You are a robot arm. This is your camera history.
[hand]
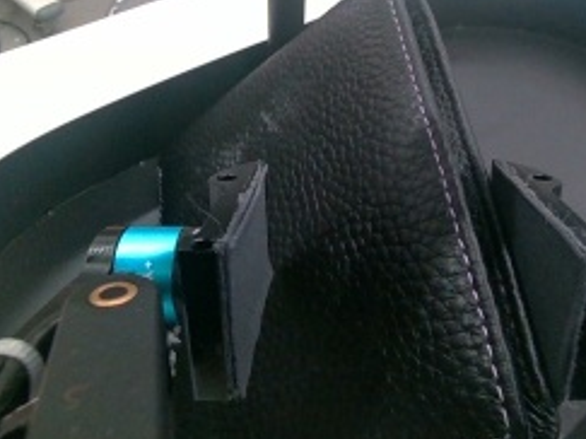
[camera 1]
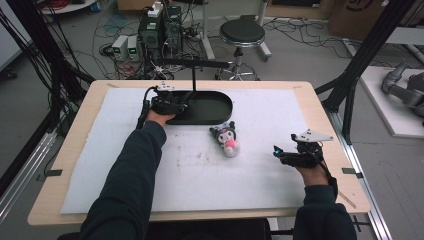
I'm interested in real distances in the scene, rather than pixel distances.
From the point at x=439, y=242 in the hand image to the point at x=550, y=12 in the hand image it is 19.1 centimetres.
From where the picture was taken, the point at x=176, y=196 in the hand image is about 16.6 centimetres away.
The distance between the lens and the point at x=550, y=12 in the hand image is 22.3 centimetres.
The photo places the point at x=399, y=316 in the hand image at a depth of 8.8 centimetres.
